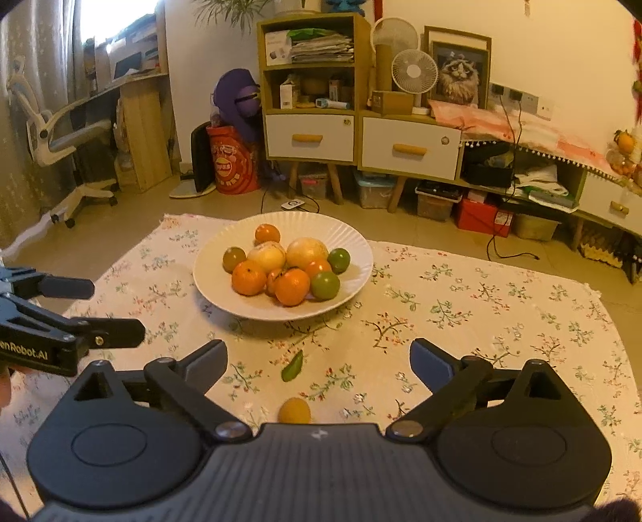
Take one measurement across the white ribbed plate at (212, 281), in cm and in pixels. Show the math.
True span ≈ 20.6 cm
Edges: (194, 277), (372, 255)
Apparent span = √((372 - 194)² + (277 - 255)²) = 179 px
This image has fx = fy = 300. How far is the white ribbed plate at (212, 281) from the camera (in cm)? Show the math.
Distance from the camera = focal length · true span / apparent span = 300 · 20.6 / 179 = 34.5 cm
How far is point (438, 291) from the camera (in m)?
0.344
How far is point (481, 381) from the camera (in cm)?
7.3
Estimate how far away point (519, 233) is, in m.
1.026
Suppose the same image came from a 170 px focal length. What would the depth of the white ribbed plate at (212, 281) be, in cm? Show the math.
Distance from the camera = focal length · true span / apparent span = 170 · 20.6 / 179 = 19.6 cm
